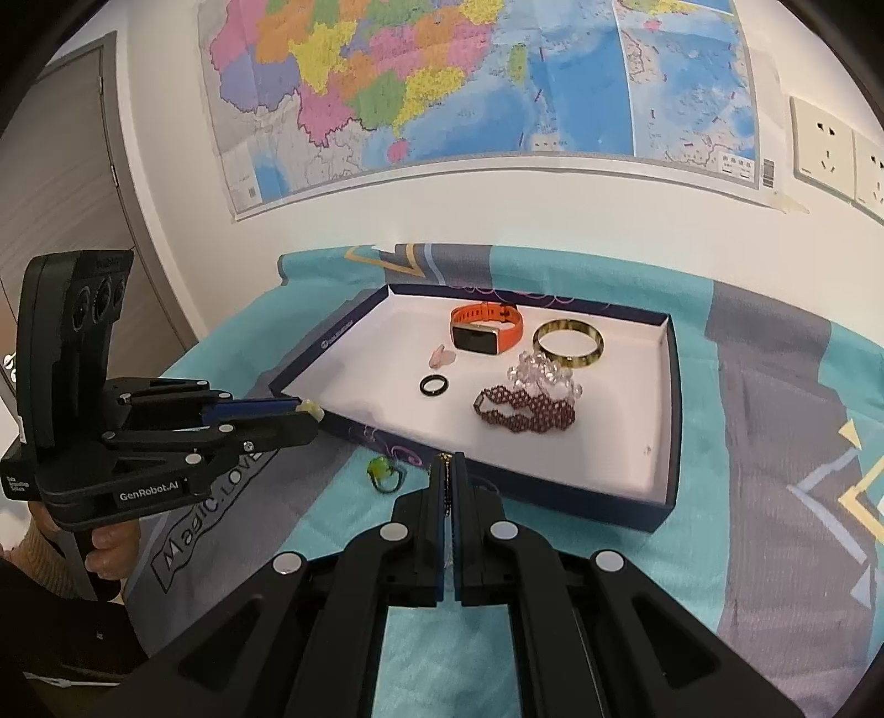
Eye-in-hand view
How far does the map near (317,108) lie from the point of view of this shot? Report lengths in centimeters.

34.9 centimeters

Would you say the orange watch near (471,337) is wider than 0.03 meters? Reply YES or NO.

YES

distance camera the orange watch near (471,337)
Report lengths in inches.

11.2 inches

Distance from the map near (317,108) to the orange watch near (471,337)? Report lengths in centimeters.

42.2 centimeters

